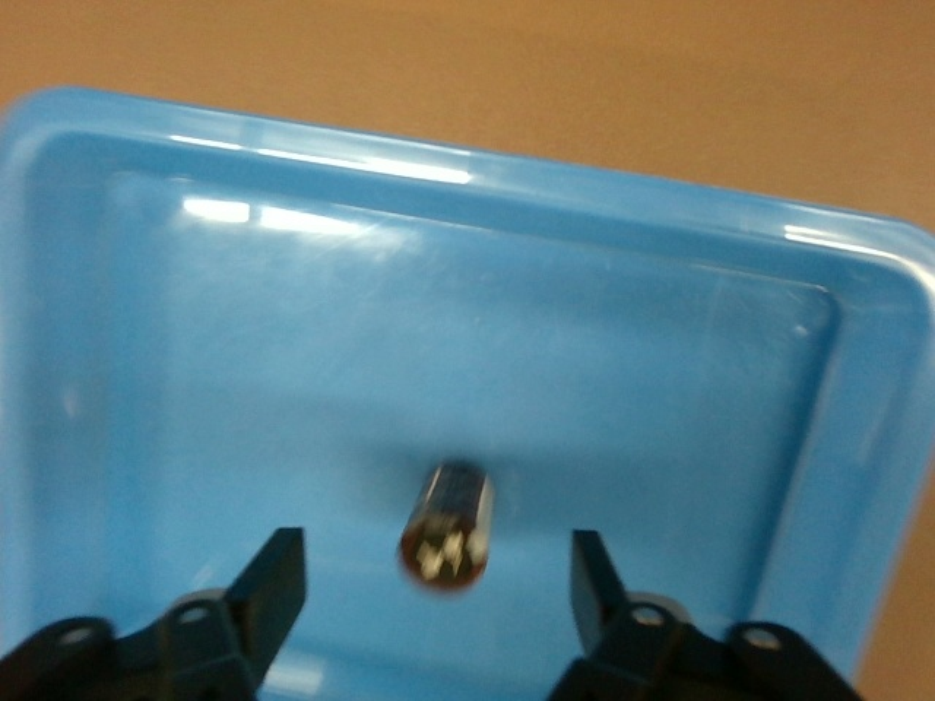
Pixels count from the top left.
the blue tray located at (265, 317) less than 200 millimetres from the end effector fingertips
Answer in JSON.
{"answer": true}
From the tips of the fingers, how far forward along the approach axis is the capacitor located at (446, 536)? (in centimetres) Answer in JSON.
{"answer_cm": 1.8}
